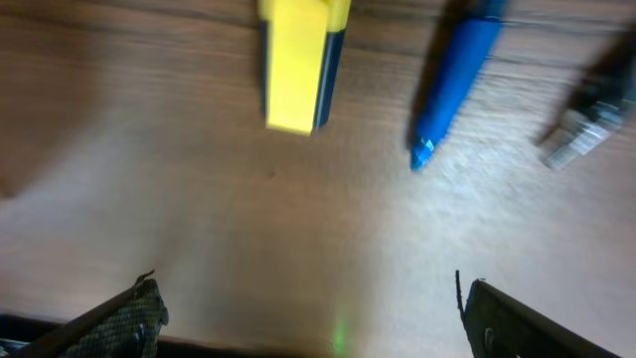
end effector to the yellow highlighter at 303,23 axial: 1.0 inches
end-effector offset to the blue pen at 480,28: 1.8 inches to the right; 2.8 inches up; 1.1 inches forward
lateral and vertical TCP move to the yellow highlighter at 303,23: 0.1 inches to the left; 2.9 inches up
